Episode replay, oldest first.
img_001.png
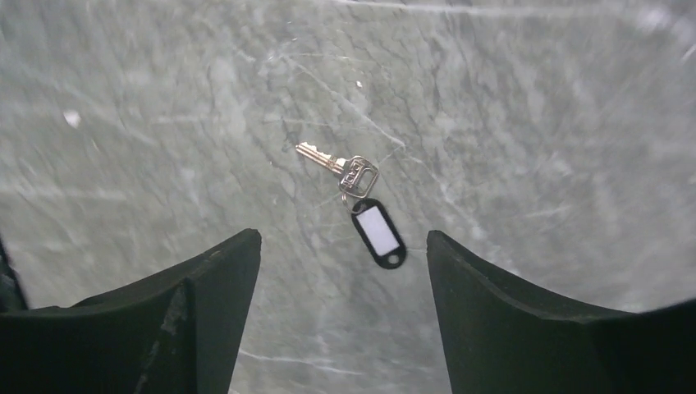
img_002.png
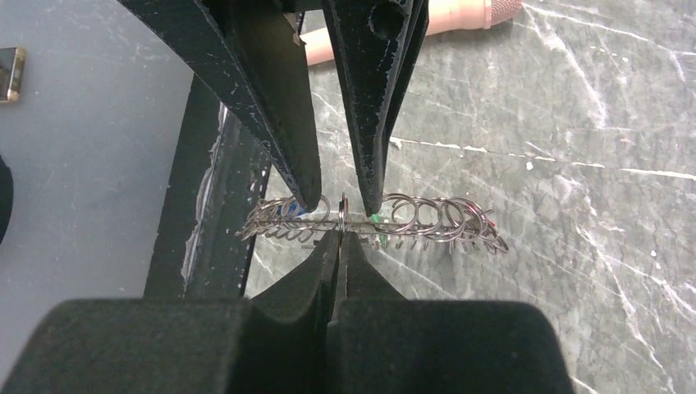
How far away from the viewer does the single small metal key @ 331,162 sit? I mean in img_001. 22.3cm.
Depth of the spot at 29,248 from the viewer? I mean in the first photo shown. 23.0cm.
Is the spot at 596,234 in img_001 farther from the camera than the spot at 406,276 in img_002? No.
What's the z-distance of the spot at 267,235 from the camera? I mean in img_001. 22.7cm.
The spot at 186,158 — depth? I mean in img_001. 22.4cm.
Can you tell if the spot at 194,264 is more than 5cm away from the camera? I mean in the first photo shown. Yes.
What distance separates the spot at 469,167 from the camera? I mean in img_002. 33.9cm.
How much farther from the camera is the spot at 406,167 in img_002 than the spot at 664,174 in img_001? 13.1cm.
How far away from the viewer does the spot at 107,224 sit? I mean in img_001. 22.8cm.
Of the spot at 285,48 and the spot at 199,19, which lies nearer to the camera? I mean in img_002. The spot at 199,19.
